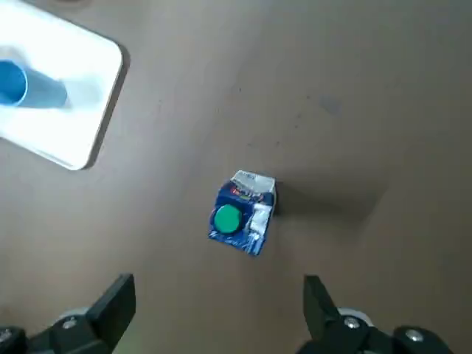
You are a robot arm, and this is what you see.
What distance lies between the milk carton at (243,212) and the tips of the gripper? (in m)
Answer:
0.199 m
